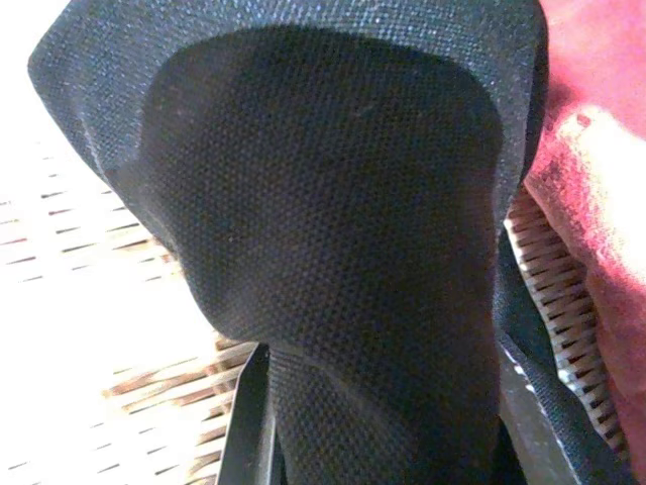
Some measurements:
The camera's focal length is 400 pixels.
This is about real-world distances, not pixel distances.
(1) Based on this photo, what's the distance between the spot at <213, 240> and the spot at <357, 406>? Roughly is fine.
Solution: roughly 4 cm
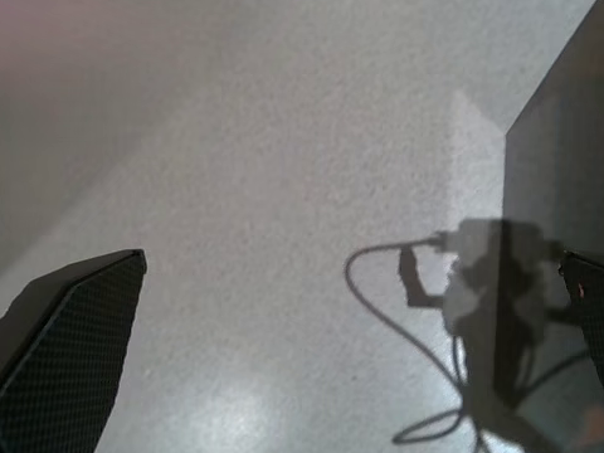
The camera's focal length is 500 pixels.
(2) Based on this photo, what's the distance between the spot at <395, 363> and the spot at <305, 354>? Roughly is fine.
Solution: roughly 11 cm
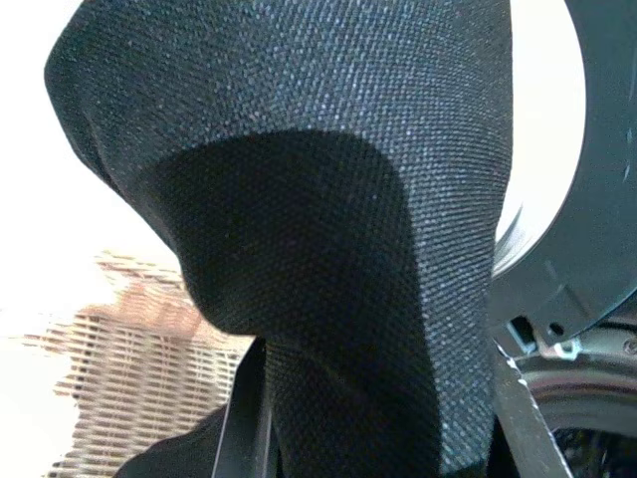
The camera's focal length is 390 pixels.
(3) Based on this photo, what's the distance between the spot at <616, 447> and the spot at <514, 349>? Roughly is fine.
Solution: roughly 9 cm
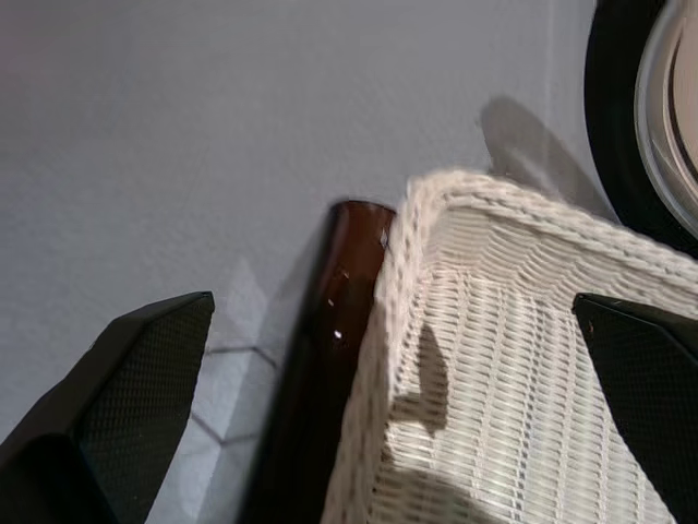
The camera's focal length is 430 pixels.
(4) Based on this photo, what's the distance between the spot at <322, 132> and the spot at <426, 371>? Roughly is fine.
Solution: roughly 53 cm
